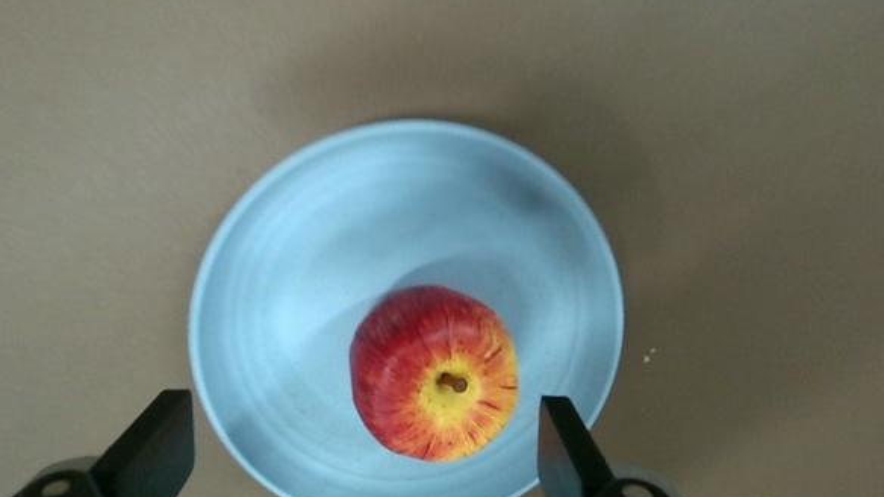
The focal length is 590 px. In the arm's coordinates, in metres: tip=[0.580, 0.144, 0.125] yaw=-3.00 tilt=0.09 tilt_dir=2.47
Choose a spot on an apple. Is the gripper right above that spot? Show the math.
Apple: pixel (432, 352)
Spot straight below the gripper: (367, 328)
Gap right in the image ≈ 0.025 m
Gap up in the image ≈ -0.006 m
Image right, in the arm's axes = (cos(yaw), sin(yaw)) = (cos(-3.00), sin(-3.00)) = (-0.990, -0.141)
Image up, in the arm's axes = (-sin(yaw), cos(yaw)) = (0.141, -0.990)
Move = gap right * image right + gap up * image up = 0.025 * (-0.990, -0.141) + (-0.006) * (0.141, -0.990) = (-0.026, 0.002) m
Goal = tip + move = (0.580, 0.144) + (-0.026, 0.002) = (0.554, 0.146) m
Length of the move = sqrt((-0.026)^2 + 0.002^2) = 0.026 m
Lined up (within 0.02 m)? 0.026 >= 0.02, so no
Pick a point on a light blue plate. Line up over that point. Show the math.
Light blue plate: pixel (391, 205)
Spot straight below the gripper: (367, 328)
Gap right in the image ≈ 0.013 m
Gap up in the image ≈ 0.046 m
Image right, in the arm's axes = (cos(yaw), sin(yaw)) = (cos(-3.00), sin(-3.00)) = (-0.990, -0.141)
Image up, in the arm's axes = (-sin(yaw), cos(yaw)) = (0.141, -0.990)
Move = gap right * image right + gap up * image up = 0.013 * (-0.990, -0.141) + 0.046 * (0.141, -0.990) = (-0.006, -0.047) m
Goal = tip + move = (0.580, 0.144) + (-0.006, -0.047) = (0.574, 0.097) m
Length of the move = sqrt((-0.006)^2 + (-0.047)^2) = 0.047 m
Lined up before the move (within 0.02 m)? 0.047 >= 0.02, so no
